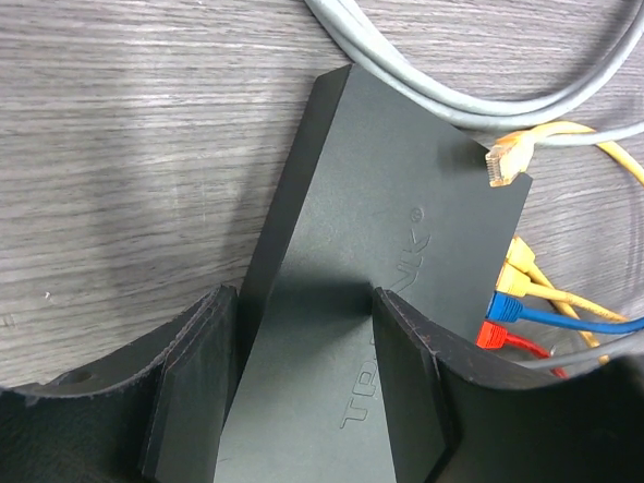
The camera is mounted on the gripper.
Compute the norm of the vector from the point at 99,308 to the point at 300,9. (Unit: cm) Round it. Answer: 12cm.
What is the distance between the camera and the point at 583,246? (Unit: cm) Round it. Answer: 25cm.
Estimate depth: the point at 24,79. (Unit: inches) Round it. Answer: 5in.
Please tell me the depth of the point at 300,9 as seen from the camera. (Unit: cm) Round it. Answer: 15cm.
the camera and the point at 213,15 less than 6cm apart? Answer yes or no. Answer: No.
